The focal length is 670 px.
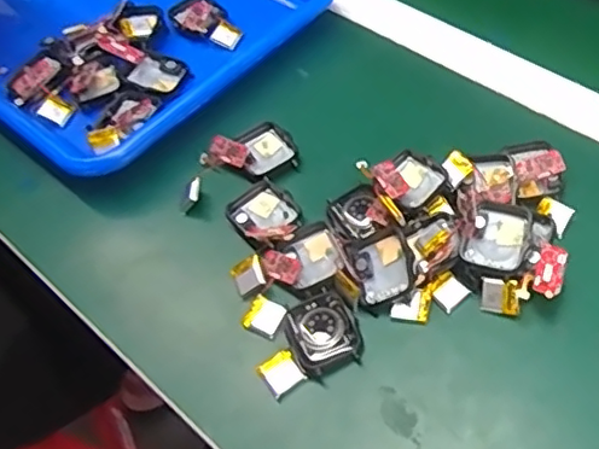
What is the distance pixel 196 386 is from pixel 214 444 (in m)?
0.033

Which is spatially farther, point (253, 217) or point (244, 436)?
point (253, 217)

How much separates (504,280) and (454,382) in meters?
0.062

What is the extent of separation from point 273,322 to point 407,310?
0.077 meters

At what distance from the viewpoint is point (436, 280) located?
15.32 inches

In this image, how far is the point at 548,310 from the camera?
1.207 ft

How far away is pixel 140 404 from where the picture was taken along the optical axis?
1.135 metres

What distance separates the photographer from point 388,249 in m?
0.400

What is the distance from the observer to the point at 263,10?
52.4 cm

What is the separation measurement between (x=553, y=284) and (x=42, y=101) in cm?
38.4

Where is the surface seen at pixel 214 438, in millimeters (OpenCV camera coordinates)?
(-42, 111, 375)

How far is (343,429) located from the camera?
0.360m

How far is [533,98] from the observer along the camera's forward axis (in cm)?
46.2

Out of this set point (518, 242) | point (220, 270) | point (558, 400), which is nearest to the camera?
point (558, 400)

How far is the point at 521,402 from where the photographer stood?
34.3cm

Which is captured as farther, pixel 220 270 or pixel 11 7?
pixel 11 7

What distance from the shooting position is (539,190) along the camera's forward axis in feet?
1.337

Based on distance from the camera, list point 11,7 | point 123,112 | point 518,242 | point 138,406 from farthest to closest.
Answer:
point 138,406
point 11,7
point 123,112
point 518,242

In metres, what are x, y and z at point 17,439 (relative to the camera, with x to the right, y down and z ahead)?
(-0.279, 0.217, 0.768)

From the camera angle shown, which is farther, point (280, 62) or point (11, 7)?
point (11, 7)

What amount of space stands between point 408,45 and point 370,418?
297mm

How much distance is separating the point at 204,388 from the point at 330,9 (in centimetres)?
31.3

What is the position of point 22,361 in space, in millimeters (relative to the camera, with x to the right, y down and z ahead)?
(-253, 126, 700)
